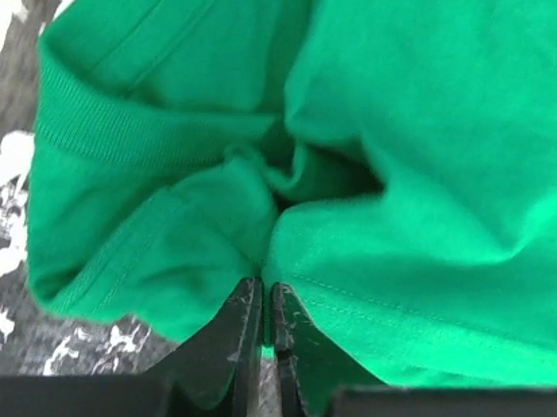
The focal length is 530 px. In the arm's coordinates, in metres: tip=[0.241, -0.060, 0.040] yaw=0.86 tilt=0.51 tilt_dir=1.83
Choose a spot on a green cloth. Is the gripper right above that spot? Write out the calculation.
Green cloth: pixel (414, 111)
Spot straight below the gripper: (261, 285)
Gap right in the image ≈ 0.052 m
Gap up in the image ≈ 0.045 m
Image right, in the arm's axes = (cos(yaw), sin(yaw)) = (cos(0.86), sin(0.86)) = (0.652, 0.758)
Image up, in the arm's axes = (-sin(yaw), cos(yaw)) = (-0.758, 0.652)
Move = gap right × image right + gap up × image up = 0.052 × (0.652, 0.758) + 0.045 × (-0.758, 0.652) = (0.000, 0.069) m
Goal = tip + move = (0.241, -0.060) + (0.000, 0.069) = (0.241, 0.009) m
Length of the move = √(0.000² + 0.069²) = 0.069 m
Lined up (within 0.02 m)? 0.069 ≥ 0.02, so no
